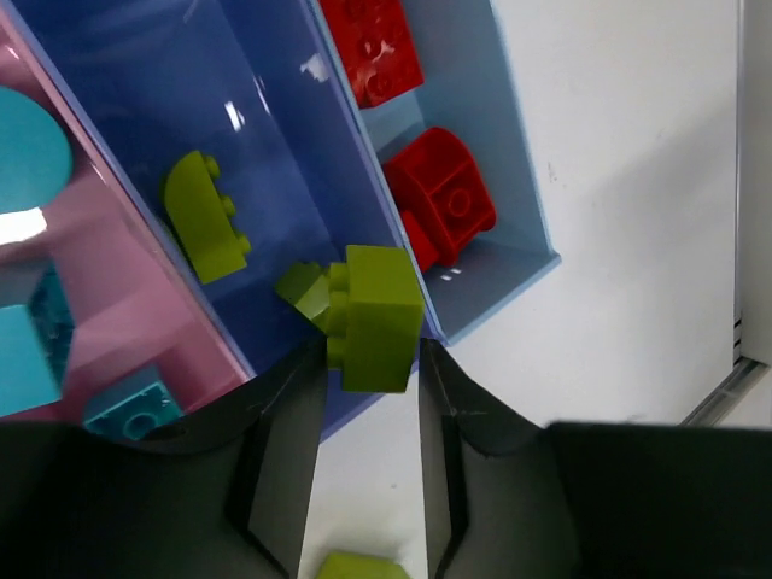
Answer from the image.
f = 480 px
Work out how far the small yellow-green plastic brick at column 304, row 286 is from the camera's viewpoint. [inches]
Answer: 8.4 in
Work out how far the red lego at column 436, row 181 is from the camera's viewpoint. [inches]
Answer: 8.5 in
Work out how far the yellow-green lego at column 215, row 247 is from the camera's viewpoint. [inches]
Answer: 7.2 in
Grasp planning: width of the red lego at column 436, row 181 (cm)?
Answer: 3.8 cm
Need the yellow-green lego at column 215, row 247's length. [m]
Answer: 0.046 m
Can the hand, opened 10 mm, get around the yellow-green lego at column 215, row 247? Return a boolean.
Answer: False
